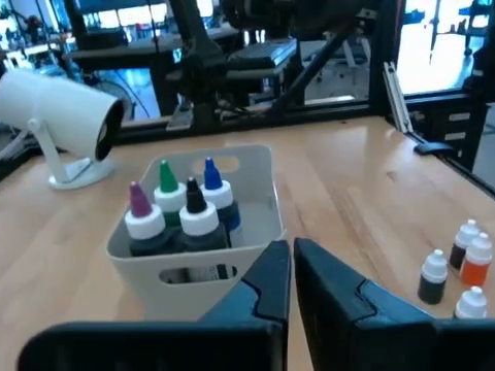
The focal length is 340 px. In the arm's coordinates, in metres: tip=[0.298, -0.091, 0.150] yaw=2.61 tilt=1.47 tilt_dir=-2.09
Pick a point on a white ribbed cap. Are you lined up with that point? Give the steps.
White ribbed cap: pixel (471, 304)
Where the gripper would land, going straight down: below the image
Gap right in the image ≈ 0.126 m
Gap up in the image ≈ 0.075 m
Image right, in the arm's axes = (cos(yaw), sin(yaw)) = (cos(2.61), sin(2.61)) = (-0.862, 0.507)
Image up, in the arm's axes = (-sin(yaw), cos(yaw)) = (-0.507, -0.862)
Move = gap right × image right + gap up × image up = 0.126 × (-0.862, 0.507) + 0.075 × (-0.507, -0.862) = (-0.147, -0.001) m
Goal = tip + move = (0.298, -0.091) + (-0.147, -0.001) = (0.151, -0.092) m
Distance to move = √((-0.147)² + (-0.001)²) = 0.147 m
Lined up (within 0.02 m)? 0.147 ≥ 0.02, so no
